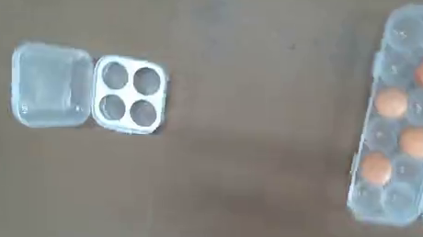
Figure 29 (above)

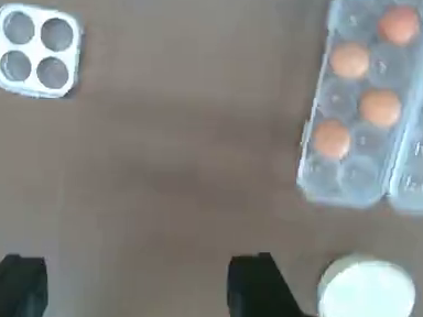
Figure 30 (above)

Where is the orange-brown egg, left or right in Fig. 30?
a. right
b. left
a.

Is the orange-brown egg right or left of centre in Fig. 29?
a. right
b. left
a.

